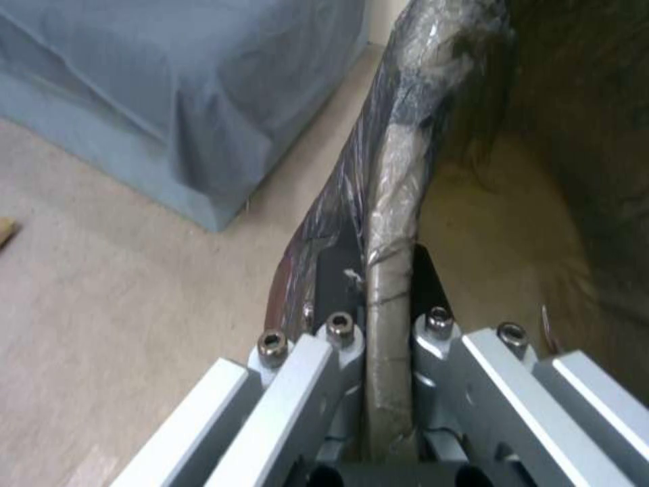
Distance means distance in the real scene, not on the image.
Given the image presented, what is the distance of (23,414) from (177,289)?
0.866ft

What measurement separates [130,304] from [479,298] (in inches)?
24.66

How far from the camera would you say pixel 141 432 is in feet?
1.622

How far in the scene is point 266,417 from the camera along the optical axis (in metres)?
0.068

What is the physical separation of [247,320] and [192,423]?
21.46 inches

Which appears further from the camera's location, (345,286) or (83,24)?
(83,24)

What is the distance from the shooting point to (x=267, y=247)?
0.683 meters

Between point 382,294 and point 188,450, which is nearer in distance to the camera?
point 188,450

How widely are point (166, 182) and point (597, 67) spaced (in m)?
0.694

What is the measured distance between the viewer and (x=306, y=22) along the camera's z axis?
672 mm

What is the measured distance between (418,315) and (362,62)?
1069 mm

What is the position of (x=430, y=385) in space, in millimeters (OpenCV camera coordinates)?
(30, 29, 91)

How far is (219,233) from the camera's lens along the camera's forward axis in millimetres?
705

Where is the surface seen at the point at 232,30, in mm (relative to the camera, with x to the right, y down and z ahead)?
(-147, -262, 532)

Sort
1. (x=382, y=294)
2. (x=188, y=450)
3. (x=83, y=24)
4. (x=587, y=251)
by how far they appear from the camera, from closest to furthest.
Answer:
1. (x=188, y=450)
2. (x=382, y=294)
3. (x=587, y=251)
4. (x=83, y=24)

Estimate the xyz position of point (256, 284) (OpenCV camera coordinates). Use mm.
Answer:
(-128, 53, 637)

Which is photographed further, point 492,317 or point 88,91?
point 88,91

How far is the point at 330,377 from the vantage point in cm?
8.3

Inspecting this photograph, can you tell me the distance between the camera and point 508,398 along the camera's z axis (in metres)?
0.066

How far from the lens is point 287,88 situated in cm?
66.9

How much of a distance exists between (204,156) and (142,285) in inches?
9.95

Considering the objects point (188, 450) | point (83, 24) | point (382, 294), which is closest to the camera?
point (188, 450)

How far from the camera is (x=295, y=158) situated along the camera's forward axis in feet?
2.716
